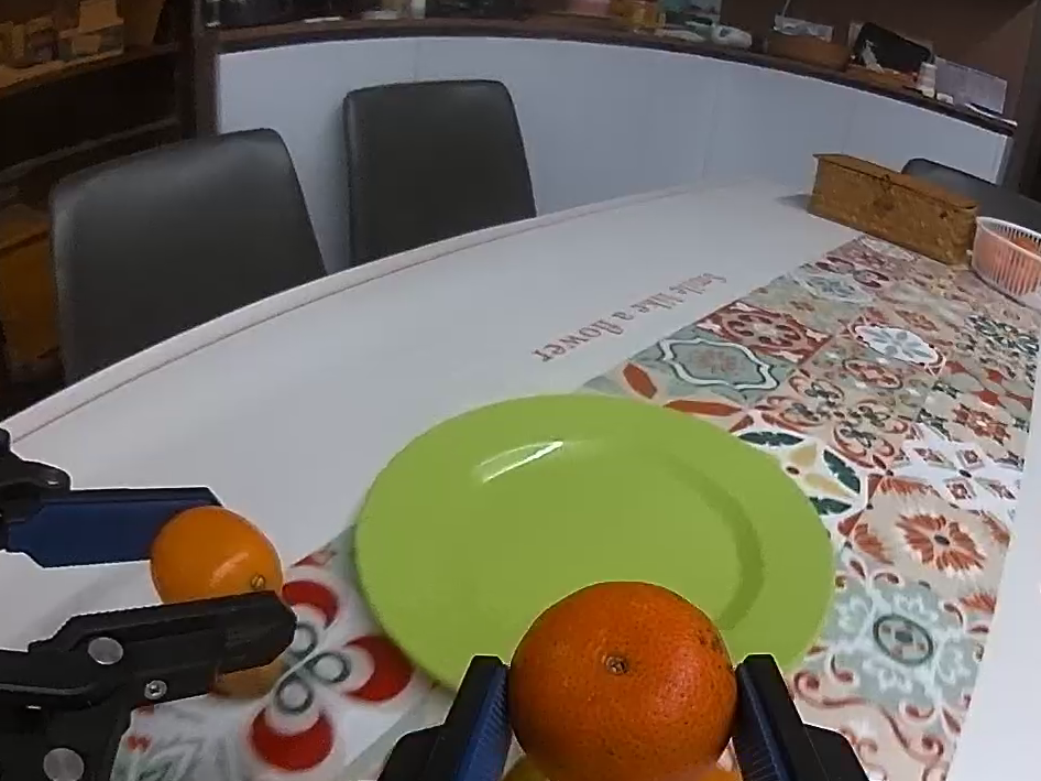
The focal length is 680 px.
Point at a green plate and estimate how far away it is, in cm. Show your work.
Position in the image: (516, 503)
Endpoints: (355, 547), (822, 524)
Size in pixels = √((822 - 355)² + (547 - 524)²) = 468 px
Physical size ≈ 21.9 cm
Depth = focal length · physical size / size in pixels = 680 · 21.9 / 468 = 31.8 cm
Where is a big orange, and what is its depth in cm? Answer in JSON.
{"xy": [621, 678], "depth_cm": 10.3}
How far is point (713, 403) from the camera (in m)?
0.446
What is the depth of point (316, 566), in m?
0.290
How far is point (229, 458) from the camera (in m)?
0.344
